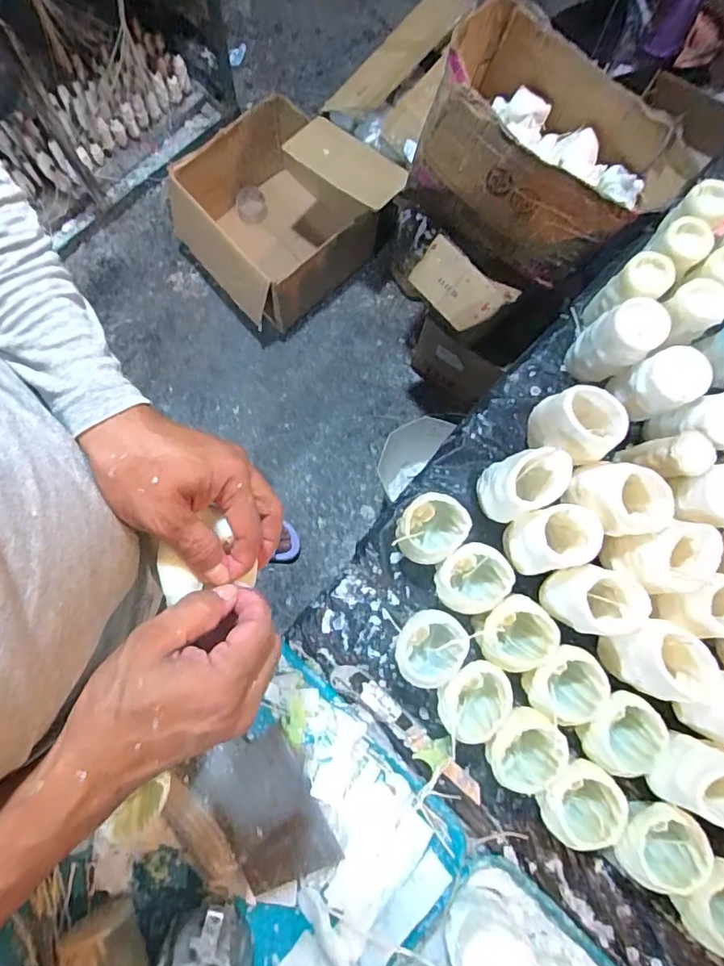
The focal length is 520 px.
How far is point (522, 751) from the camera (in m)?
0.519
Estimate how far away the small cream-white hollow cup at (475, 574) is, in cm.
57.8
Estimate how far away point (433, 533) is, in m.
0.554
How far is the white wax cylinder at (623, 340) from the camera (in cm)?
60.0
